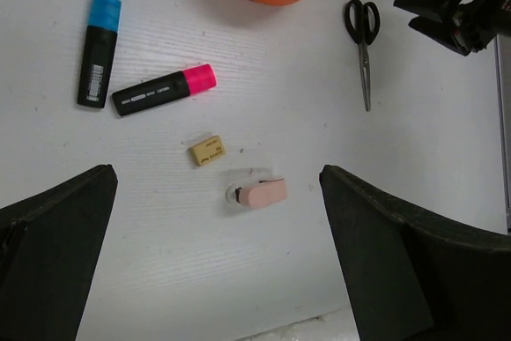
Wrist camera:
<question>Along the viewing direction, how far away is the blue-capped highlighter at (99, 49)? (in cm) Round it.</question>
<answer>about 31 centimeters</answer>
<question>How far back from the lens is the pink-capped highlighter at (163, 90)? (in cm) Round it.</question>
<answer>about 34 centimeters</answer>
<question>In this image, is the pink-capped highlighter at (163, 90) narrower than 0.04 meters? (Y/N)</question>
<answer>Y</answer>
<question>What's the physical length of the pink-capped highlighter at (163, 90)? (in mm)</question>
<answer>about 104 millimeters</answer>
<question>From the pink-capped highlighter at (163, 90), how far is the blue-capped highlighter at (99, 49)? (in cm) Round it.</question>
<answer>about 7 centimeters</answer>
